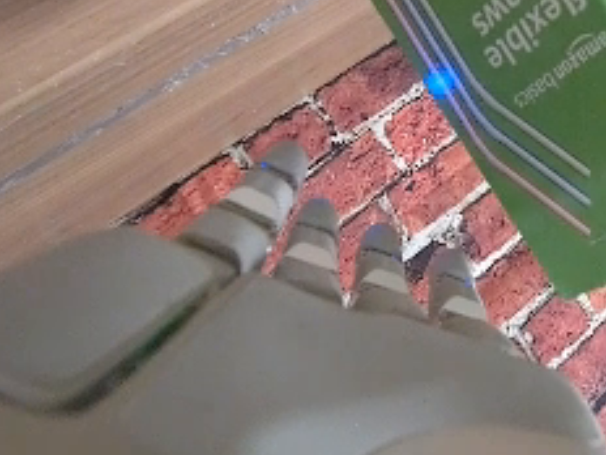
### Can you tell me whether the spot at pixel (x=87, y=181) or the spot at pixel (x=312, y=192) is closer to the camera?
the spot at pixel (x=87, y=181)

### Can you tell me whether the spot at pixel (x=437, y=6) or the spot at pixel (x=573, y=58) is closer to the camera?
the spot at pixel (x=573, y=58)

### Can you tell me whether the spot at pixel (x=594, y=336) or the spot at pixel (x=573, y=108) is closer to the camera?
the spot at pixel (x=573, y=108)

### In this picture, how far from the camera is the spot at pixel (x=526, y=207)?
~19.1 centimeters

